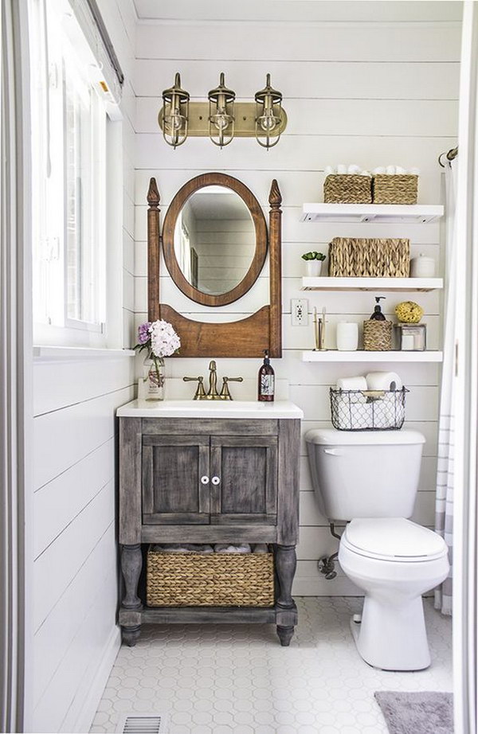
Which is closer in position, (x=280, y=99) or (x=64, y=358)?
(x=64, y=358)

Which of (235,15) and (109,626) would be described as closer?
(109,626)

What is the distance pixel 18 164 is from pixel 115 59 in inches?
51.9

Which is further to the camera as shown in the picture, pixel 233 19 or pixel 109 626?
pixel 233 19

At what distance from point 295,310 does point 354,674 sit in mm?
1520

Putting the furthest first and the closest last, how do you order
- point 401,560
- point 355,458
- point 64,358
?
1. point 355,458
2. point 401,560
3. point 64,358

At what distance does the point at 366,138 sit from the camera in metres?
2.78

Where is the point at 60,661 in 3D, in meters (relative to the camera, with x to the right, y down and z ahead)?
(-0.44, 0.72, 1.46)

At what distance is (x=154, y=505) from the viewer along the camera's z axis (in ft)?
7.46

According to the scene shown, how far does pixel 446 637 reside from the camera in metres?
2.39

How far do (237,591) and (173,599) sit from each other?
0.25 meters

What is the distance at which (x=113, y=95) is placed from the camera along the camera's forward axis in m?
2.11

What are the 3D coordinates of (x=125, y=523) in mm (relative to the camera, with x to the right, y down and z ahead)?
(-431, 594, 2264)

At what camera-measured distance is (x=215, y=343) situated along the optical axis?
2764mm

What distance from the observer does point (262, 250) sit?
9.04ft

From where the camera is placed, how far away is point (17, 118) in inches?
39.6

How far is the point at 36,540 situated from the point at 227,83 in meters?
2.27

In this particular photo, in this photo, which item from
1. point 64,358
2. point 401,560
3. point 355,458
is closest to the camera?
point 64,358

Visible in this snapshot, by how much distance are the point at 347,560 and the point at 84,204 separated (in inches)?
62.6

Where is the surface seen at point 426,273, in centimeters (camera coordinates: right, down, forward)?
(84, -42, 267)

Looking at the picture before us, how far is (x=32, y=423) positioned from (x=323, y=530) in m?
1.99

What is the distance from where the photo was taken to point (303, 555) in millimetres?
2799

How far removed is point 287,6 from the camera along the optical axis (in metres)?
2.62
